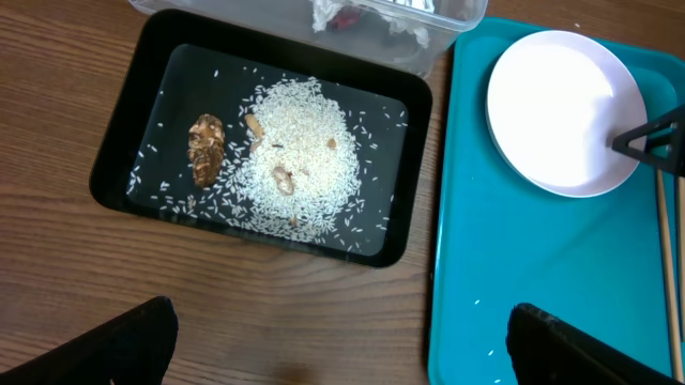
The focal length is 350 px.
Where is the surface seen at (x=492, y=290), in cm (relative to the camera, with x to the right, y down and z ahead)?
(15.0, 9.7, 34.8)

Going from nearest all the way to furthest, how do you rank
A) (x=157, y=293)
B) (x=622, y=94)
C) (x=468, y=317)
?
(x=157, y=293) < (x=468, y=317) < (x=622, y=94)

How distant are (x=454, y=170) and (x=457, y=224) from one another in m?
0.055

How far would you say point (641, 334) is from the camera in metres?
0.363

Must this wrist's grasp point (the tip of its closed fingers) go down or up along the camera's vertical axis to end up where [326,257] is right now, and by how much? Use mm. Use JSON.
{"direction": "down", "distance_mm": 25}

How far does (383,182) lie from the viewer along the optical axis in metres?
0.350

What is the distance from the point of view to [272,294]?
12.71 inches

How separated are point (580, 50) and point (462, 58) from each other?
137 millimetres

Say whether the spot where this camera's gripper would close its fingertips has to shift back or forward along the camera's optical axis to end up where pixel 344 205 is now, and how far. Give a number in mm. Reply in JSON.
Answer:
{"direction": "forward", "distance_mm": 245}

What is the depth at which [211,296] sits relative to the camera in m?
0.315

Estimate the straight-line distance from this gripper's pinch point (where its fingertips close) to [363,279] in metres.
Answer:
0.247

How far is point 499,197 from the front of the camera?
365 mm

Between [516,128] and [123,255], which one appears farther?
[516,128]

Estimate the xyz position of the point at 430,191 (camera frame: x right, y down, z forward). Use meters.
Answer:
(0.089, -0.002, 0.359)

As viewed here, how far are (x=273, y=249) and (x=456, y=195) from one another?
0.630 feet

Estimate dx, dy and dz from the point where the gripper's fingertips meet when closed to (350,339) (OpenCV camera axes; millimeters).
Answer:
(7, 104, 231)

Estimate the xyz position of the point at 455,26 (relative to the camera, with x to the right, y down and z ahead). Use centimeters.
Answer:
(8.8, -13.3, 27.3)

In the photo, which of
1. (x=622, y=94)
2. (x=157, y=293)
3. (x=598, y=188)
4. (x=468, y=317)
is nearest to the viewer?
(x=157, y=293)

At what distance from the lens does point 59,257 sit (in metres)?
0.303

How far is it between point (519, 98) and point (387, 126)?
0.153 m

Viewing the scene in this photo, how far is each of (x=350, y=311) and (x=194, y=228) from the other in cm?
16.6

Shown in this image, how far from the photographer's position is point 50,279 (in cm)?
29.9

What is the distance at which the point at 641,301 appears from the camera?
0.369 meters

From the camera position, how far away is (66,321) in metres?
0.296

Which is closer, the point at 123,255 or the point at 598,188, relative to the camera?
the point at 123,255

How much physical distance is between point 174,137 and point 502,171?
33.4 centimetres
